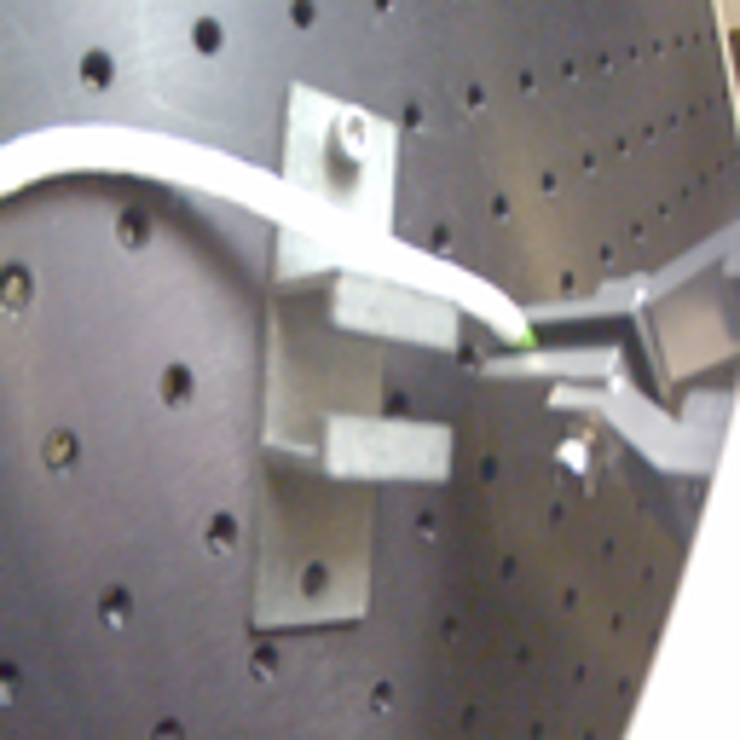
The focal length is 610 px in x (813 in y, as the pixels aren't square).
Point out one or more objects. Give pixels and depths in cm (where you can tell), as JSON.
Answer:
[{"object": "fixture", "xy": [326, 378], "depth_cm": 13.0}, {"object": "cable", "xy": [176, 164]}]

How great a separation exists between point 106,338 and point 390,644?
8.7 cm

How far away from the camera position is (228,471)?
0.12 meters

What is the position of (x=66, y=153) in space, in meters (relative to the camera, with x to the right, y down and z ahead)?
(-0.054, -0.029, 0.094)

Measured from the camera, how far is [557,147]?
0.601ft

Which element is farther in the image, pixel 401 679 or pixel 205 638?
pixel 401 679

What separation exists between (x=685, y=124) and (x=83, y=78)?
242 millimetres

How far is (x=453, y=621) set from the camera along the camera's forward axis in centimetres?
16.0

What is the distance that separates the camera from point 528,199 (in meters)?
0.17

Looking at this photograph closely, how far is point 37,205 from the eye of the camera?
9.7 cm

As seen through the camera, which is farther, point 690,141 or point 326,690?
point 690,141

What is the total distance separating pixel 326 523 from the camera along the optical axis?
13.1 cm

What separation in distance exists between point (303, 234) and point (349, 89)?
0.04m

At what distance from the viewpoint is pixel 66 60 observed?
0.324 ft

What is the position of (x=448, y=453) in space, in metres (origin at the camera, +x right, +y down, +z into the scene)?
(0.014, 0.012, 0.118)

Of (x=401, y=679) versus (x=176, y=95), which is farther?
(x=401, y=679)

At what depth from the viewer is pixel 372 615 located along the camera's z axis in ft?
0.47

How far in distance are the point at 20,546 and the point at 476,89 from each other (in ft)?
0.47
